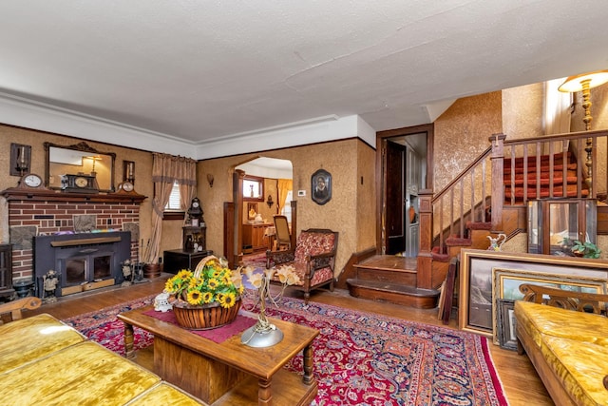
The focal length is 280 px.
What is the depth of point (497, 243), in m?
3.016
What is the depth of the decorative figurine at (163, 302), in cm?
215.0
